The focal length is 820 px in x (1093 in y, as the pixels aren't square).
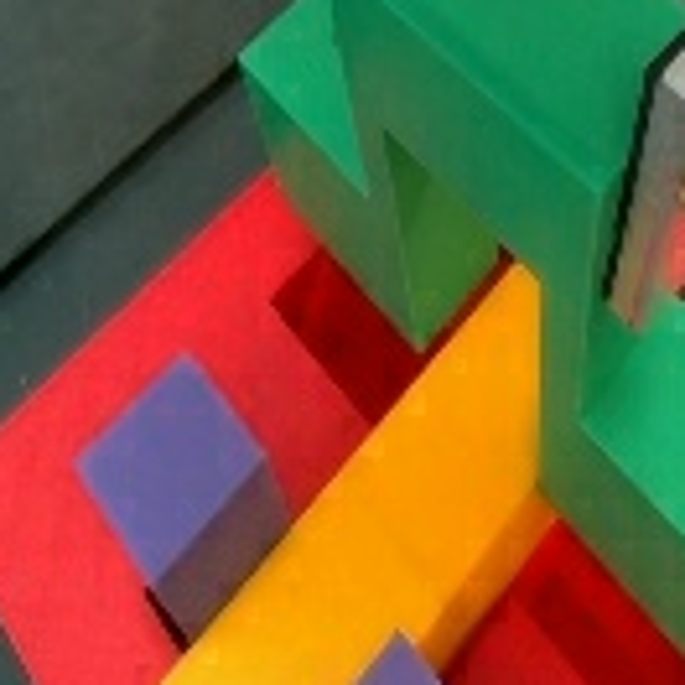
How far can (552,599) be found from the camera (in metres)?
0.21

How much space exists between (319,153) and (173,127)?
18.7cm

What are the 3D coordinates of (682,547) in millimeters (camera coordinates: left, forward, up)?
(-67, 155, -31)

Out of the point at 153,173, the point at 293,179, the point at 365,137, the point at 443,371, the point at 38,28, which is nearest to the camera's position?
the point at 365,137

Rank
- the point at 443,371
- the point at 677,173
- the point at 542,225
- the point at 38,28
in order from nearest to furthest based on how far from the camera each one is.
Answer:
the point at 677,173, the point at 542,225, the point at 443,371, the point at 38,28

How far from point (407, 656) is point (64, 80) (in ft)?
0.87

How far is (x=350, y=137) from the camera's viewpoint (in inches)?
8.00

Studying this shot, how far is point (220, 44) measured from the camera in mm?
373

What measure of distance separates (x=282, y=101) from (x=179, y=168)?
6.43 inches

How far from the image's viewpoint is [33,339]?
337 millimetres

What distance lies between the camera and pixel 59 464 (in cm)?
24.7

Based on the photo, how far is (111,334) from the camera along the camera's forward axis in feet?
0.87

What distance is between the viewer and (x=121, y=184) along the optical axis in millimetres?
365

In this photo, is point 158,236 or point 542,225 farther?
point 158,236

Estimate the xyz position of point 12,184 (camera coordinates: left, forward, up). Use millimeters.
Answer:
(131, 344, 48)

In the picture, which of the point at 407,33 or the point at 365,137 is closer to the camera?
the point at 407,33

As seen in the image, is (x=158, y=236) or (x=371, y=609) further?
(x=158, y=236)

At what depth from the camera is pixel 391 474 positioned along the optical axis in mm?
198

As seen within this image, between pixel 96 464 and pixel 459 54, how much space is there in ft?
0.34

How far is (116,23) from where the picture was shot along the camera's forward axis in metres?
0.35

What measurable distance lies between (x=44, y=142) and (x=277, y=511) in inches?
8.32

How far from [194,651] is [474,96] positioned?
0.11 meters

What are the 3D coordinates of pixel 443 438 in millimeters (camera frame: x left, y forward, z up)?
(-25, 200, -18)
